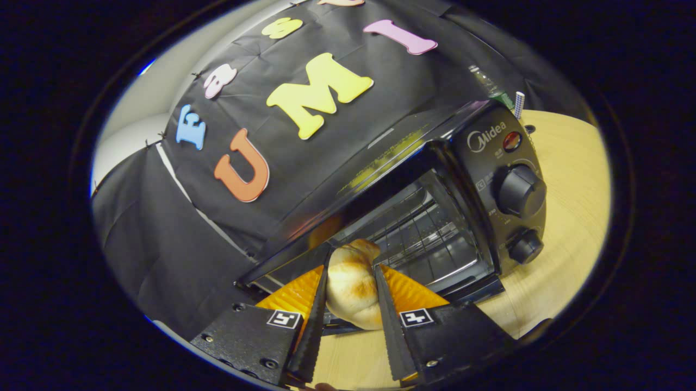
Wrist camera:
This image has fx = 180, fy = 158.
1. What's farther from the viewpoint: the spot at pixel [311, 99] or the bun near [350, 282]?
Of the spot at pixel [311, 99] and the bun near [350, 282], the more remote from the camera is the spot at pixel [311, 99].
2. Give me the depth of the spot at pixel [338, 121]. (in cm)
Relative to the camera, the spot at pixel [338, 121] sits at a depth of 55.2cm.
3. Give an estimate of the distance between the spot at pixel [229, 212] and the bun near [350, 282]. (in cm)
A straight line from the spot at pixel [229, 212] to the bun near [350, 282] would be 90.7cm long.
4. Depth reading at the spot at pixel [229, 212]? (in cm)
Seen from the camera, the spot at pixel [229, 212] lies at a depth of 75.8cm.
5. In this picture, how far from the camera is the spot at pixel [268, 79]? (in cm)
The range from the camera to the spot at pixel [268, 79] is 49.2cm.
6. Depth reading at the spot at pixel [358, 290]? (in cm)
The camera is separated from the spot at pixel [358, 290] by 10.7cm.
